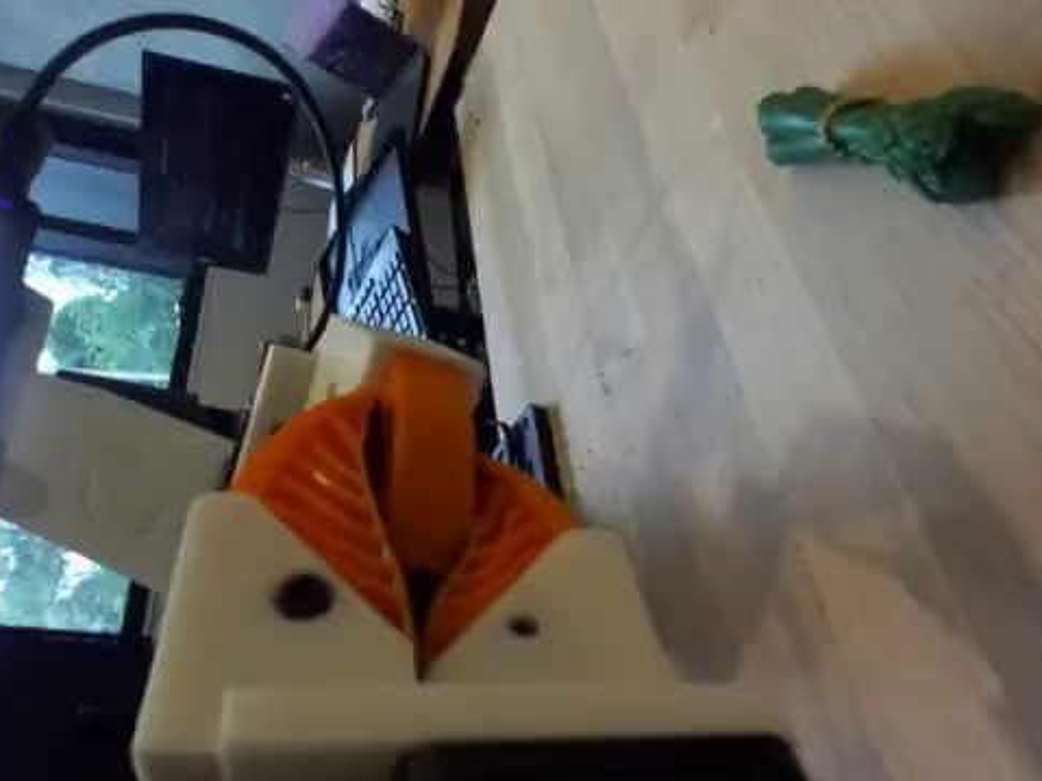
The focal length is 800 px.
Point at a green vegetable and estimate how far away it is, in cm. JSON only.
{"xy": [897, 131], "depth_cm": 22.6}
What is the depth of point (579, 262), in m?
0.481
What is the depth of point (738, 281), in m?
0.331
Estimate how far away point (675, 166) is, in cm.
39.3
